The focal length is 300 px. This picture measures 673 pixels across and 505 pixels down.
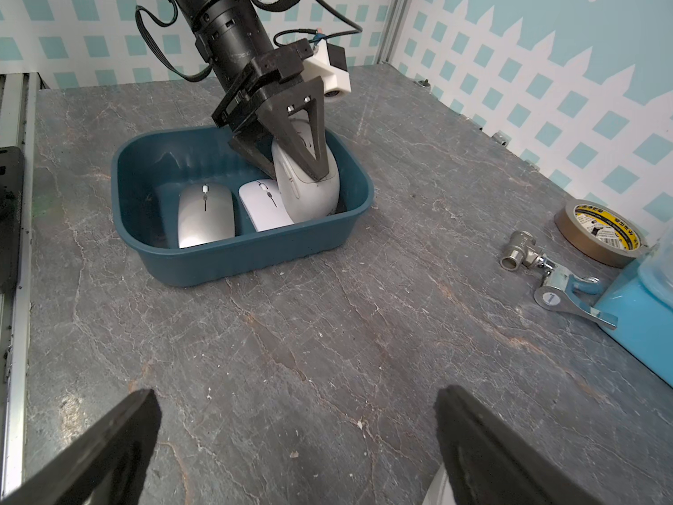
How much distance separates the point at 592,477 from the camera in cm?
27.0

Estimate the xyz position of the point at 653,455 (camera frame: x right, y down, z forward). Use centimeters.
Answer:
(26.1, 15.8, 29.5)

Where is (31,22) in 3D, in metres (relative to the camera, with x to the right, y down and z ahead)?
(-0.466, -0.326, 0.386)

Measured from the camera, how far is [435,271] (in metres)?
0.365

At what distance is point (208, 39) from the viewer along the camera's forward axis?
0.808 feet

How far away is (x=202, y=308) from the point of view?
264 mm

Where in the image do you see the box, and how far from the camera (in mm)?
[246, 256], 266 mm

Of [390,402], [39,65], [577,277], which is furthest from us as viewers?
[39,65]

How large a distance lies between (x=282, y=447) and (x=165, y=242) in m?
0.213

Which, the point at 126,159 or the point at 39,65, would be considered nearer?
the point at 126,159

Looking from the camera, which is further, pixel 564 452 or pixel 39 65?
pixel 39 65

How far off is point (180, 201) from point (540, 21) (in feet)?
2.101

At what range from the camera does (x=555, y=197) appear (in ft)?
1.727

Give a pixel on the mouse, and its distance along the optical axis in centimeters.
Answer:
(308,198), 30.1 centimeters

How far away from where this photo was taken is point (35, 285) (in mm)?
234

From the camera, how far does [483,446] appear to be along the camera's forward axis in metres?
0.076

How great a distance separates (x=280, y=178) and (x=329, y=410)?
0.203 metres

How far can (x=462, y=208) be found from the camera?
454mm

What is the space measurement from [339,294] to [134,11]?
555 mm
